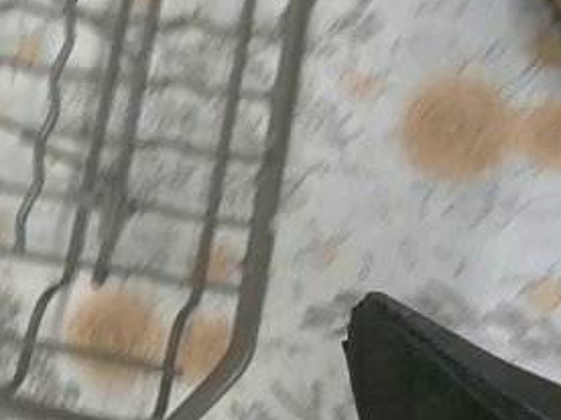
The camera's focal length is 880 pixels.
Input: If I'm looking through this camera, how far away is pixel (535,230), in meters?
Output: 0.384 m
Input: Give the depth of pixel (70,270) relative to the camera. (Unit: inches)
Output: 14.8 in
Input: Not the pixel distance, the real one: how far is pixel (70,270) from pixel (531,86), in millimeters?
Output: 212 mm
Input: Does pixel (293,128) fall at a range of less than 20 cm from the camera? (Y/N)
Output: N
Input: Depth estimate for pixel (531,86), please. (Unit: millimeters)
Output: 396 mm
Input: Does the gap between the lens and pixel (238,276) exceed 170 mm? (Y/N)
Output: Y
